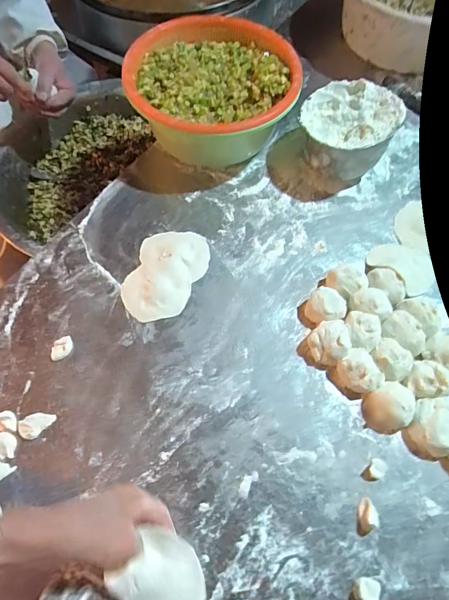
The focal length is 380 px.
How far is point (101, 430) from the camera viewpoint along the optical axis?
0.460 metres

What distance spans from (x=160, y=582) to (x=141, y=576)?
2.0 centimetres

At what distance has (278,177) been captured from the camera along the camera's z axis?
2.086 ft

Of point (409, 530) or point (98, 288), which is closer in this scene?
point (409, 530)

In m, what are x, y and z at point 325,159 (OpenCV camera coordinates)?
(0.157, -0.218, 0.586)

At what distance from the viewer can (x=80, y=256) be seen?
56.5cm

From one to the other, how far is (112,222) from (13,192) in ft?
1.140

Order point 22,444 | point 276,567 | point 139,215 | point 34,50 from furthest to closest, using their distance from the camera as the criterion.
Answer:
1. point 34,50
2. point 139,215
3. point 22,444
4. point 276,567

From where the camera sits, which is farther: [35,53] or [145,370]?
[35,53]

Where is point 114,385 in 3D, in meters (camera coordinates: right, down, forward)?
(-0.141, 0.110, 0.482)

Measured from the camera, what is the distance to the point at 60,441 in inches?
17.77

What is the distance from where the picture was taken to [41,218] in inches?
32.31

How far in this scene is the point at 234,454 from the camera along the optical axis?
44.9 cm

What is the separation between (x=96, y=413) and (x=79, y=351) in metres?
0.085

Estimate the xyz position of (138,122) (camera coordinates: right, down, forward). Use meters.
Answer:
(-0.201, -0.416, 0.885)

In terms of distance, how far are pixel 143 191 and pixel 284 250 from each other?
253 millimetres

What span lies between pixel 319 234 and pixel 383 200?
0.134 metres

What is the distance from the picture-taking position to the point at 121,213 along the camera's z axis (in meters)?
0.599

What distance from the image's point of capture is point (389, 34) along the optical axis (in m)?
0.687

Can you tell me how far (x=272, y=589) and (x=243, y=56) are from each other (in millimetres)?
749

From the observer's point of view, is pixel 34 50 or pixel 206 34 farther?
pixel 34 50

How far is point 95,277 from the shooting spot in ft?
1.805

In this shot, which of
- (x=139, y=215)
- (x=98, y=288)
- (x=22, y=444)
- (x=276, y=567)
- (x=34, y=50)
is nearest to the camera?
(x=276, y=567)
